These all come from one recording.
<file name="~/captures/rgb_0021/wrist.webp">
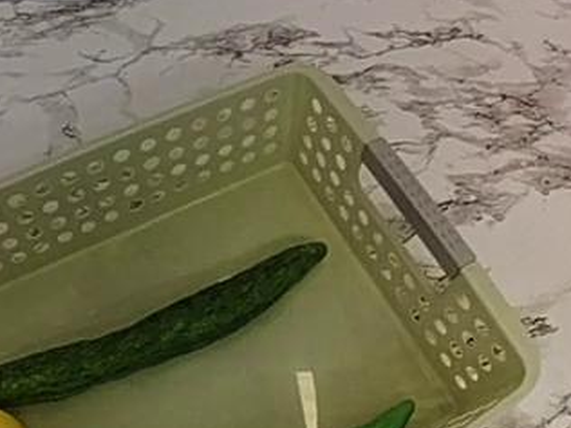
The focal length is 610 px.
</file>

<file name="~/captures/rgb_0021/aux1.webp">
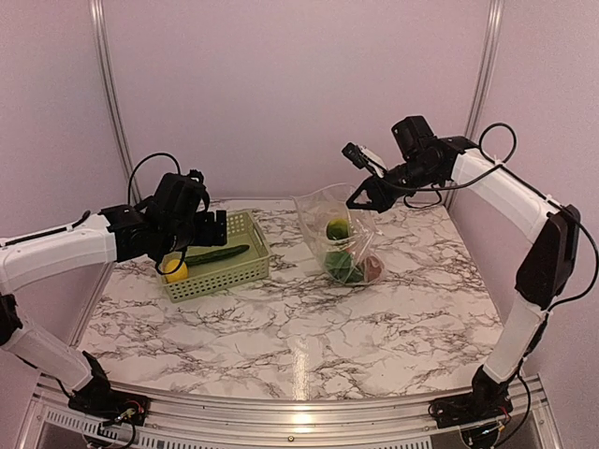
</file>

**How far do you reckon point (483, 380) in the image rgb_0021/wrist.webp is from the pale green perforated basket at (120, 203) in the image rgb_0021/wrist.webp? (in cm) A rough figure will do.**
22

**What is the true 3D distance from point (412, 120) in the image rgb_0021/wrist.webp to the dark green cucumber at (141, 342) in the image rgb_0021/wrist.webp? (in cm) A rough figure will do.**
25

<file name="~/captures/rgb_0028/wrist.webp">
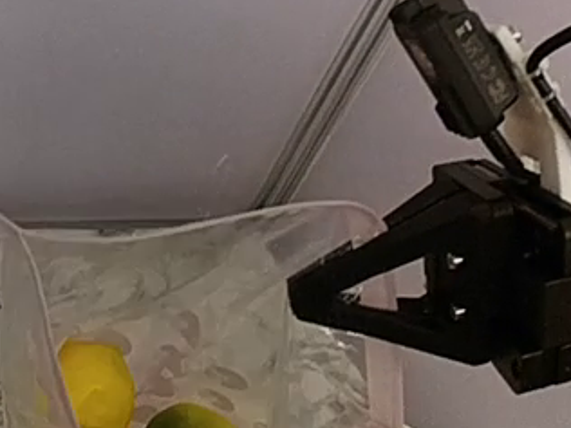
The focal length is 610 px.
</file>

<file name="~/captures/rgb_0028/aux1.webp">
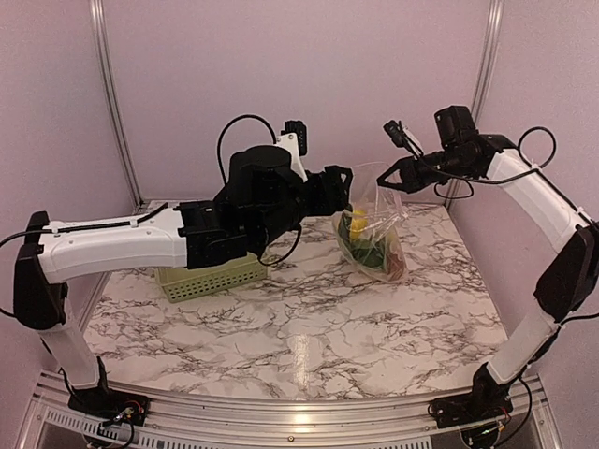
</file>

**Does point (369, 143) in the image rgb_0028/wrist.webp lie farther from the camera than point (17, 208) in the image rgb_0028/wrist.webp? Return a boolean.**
true

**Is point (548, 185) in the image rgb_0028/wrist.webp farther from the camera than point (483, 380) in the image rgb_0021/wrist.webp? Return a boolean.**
false

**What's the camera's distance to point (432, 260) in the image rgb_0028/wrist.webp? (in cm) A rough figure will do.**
24

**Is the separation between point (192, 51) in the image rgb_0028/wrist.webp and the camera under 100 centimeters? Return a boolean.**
true

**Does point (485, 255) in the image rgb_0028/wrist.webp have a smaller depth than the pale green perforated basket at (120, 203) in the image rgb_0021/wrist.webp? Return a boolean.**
true

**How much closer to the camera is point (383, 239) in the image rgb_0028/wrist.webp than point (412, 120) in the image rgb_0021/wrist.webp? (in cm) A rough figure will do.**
20

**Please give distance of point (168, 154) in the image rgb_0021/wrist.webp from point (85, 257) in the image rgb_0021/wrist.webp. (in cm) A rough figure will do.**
8

